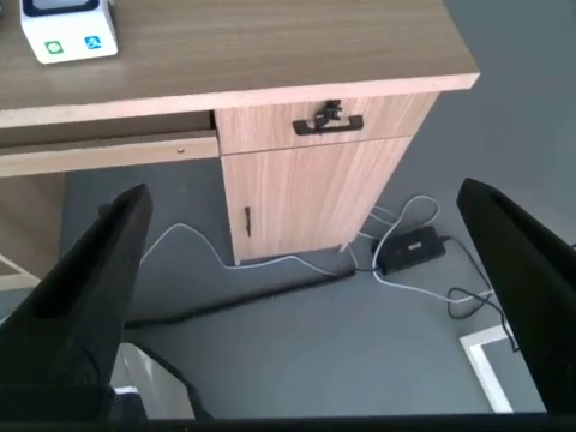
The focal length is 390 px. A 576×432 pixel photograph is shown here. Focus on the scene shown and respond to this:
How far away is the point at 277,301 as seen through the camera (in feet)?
3.693

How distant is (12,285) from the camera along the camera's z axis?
3.357ft

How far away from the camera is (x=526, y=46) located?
5.947 ft

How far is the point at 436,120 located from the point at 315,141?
1.081 meters

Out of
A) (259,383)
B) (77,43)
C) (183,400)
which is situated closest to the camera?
(77,43)

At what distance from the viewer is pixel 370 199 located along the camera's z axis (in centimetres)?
87.5

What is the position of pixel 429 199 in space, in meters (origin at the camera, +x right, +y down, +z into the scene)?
(0.476, -0.056, 1.353)

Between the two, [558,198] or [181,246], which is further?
[558,198]

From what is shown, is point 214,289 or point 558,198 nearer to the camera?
point 214,289

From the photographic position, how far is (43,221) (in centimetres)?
102.8

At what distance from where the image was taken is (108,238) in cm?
8.6

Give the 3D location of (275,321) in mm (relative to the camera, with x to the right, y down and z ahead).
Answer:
(-37, 294, 1101)

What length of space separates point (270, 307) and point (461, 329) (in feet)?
1.813

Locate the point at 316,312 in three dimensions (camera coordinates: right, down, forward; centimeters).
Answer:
(7.8, 27.5, 112.4)

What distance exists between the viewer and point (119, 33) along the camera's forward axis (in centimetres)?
51.6

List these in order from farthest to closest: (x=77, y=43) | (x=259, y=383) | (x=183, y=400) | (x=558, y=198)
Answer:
1. (x=558, y=198)
2. (x=259, y=383)
3. (x=183, y=400)
4. (x=77, y=43)

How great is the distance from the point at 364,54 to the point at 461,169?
1.048 meters

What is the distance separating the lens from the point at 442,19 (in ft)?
1.939

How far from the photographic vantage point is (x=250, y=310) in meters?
1.106

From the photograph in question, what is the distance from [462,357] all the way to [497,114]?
995mm

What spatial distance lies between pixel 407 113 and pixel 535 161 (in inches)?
45.46

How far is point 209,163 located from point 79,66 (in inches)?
31.87

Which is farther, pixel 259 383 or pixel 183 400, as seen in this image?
pixel 259 383
